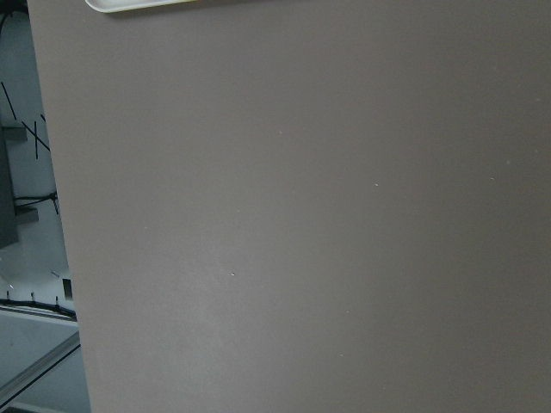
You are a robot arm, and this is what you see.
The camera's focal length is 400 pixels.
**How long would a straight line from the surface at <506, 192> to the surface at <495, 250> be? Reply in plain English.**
Around 60mm, point to point.

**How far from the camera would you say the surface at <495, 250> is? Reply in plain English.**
399mm.

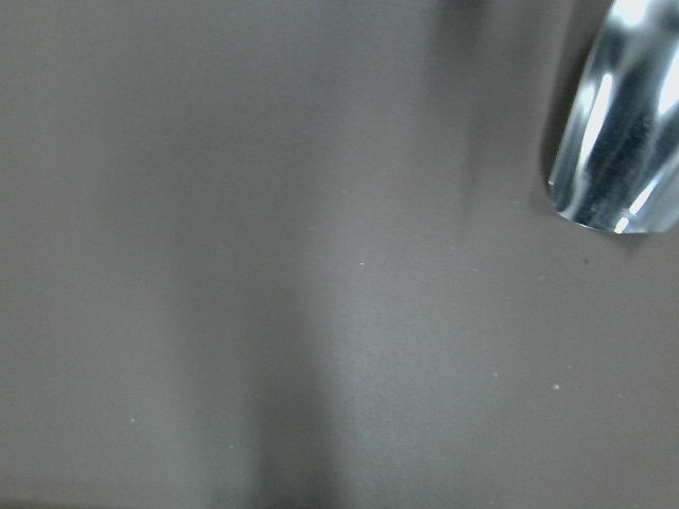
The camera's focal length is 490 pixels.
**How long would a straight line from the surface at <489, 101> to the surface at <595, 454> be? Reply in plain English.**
Around 228mm, point to point.

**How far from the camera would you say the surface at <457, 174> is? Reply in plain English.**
281mm.

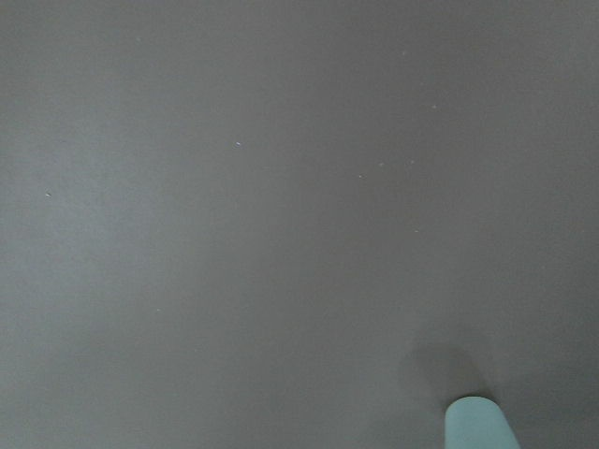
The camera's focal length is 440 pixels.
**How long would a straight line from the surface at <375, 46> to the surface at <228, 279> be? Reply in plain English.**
Around 240mm, point to point.

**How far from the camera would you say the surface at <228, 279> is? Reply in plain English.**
414mm.

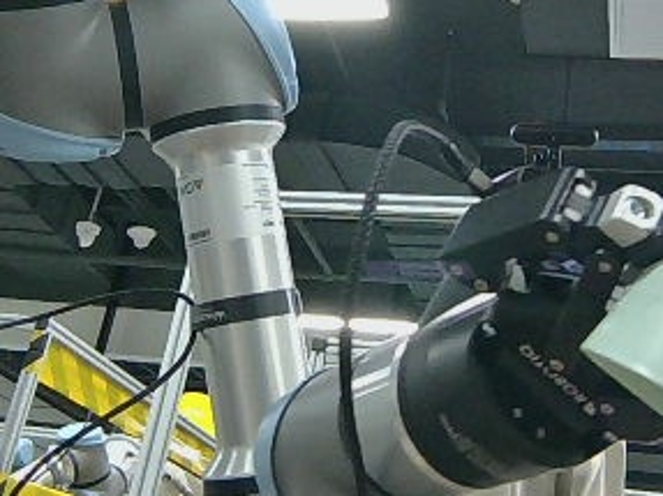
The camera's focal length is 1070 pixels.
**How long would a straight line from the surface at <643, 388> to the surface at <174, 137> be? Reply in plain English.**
Around 574mm, point to point.

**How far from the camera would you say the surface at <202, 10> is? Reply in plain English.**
869mm.

